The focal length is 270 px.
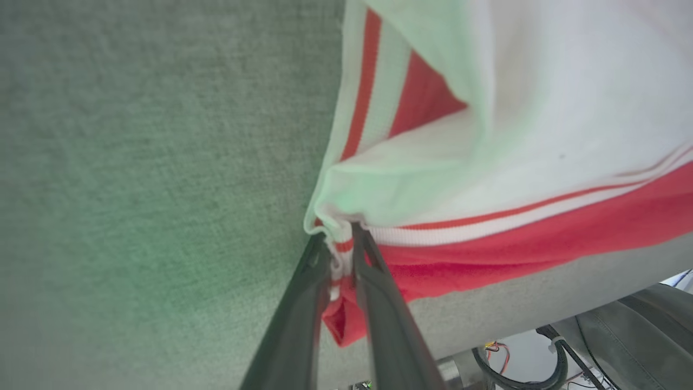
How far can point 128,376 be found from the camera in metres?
0.117

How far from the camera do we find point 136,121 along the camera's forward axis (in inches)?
2.63

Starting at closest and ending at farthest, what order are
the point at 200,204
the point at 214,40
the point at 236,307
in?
the point at 214,40 → the point at 200,204 → the point at 236,307

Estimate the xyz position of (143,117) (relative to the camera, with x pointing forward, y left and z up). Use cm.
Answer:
(6.7, 5.2, 1.8)

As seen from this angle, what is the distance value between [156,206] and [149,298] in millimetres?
43

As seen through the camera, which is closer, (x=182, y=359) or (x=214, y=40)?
(x=214, y=40)

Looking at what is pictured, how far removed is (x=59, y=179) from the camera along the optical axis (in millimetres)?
69

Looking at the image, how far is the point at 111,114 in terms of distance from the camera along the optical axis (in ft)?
0.211

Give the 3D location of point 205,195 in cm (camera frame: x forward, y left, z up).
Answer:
(8.2, 4.3, -0.2)

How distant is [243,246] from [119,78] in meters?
0.061

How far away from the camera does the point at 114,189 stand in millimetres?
75

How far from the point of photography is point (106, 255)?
85 mm

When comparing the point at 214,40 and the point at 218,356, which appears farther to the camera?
the point at 218,356

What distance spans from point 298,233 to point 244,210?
0.83 inches

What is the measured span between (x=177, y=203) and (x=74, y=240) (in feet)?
0.114

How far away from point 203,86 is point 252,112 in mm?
13

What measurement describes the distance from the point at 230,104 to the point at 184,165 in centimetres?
2.3

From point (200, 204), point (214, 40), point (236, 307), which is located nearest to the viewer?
point (214, 40)

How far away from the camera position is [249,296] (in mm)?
107

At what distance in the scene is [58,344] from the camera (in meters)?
0.095

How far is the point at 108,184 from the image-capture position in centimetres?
7.4

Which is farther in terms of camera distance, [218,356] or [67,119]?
[218,356]

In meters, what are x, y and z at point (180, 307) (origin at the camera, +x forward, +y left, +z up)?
(0.104, 0.065, -0.047)
